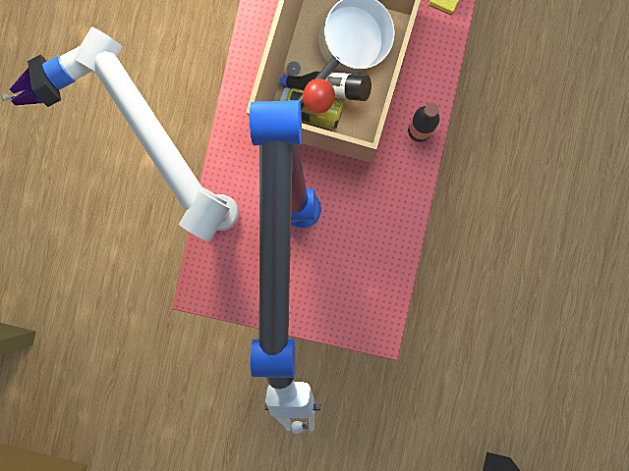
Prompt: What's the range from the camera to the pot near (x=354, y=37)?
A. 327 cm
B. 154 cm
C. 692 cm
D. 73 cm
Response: B.

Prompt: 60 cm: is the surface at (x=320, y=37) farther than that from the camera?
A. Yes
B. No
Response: A.

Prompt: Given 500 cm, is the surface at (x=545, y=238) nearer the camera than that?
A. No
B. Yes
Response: B.

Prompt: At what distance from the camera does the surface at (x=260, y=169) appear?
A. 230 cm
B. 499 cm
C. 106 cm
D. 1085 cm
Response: C.

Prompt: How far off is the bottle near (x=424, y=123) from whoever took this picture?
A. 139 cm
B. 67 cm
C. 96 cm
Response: A.

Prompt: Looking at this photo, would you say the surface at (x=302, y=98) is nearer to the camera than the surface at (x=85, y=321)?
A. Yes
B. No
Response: A.

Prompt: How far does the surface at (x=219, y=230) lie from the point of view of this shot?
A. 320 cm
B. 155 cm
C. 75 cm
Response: B.

